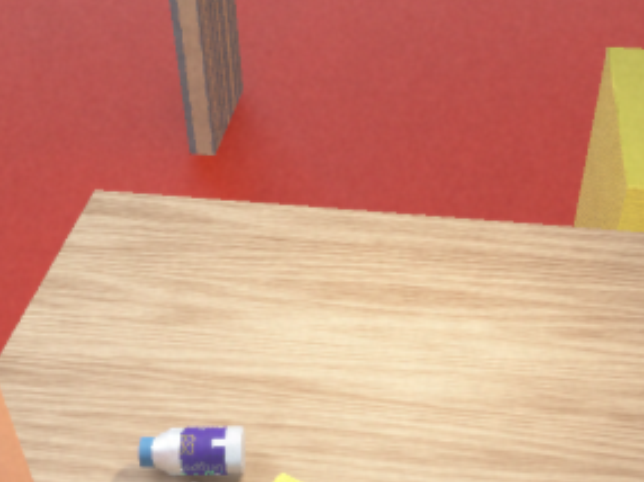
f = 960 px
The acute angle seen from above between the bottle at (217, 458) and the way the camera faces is 89 deg.
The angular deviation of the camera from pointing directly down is 53 deg.
